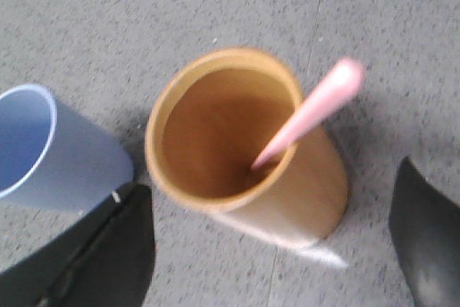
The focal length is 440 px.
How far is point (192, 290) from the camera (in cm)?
31.6
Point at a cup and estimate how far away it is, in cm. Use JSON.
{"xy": [221, 109], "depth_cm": 26.4}
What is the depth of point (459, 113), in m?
0.31
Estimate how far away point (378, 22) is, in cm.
36.1
